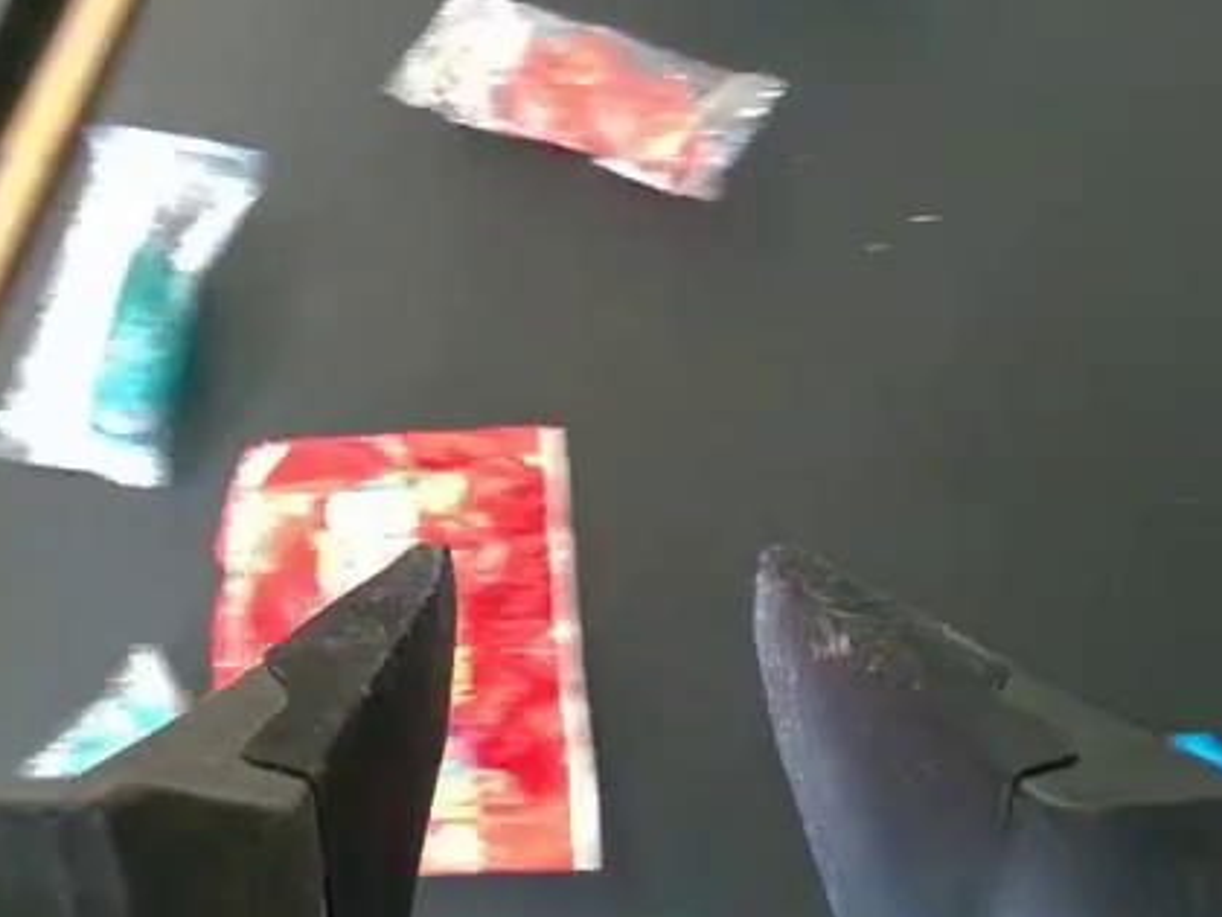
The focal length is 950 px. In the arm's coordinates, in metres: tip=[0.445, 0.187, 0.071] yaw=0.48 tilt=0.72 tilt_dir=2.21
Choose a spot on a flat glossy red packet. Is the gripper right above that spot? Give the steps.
Flat glossy red packet: pixel (510, 624)
Where the gripper would land: (641, 668)
Error right in the image ≈ -0.024 m
Error up in the image ≈ 0.009 m
Image right, in the arm's axes = (cos(yaw), sin(yaw)) = (cos(0.48), sin(0.48)) = (0.887, 0.462)
Image up, in the arm's axes = (-sin(yaw), cos(yaw)) = (-0.462, 0.887)
Move = error right · image right + error up · image up = -0.024 · (0.887, 0.462) + 0.009 · (-0.462, 0.887) = (-0.025, -0.003) m
New position = tip + move = (0.445, 0.187) + (-0.025, -0.003) = (0.420, 0.184) m
Length of the move = √((-0.025)² + (-0.003)²) = 0.025 m
Lined up (within 0.02 m)? 0.025 ≥ 0.02, so no
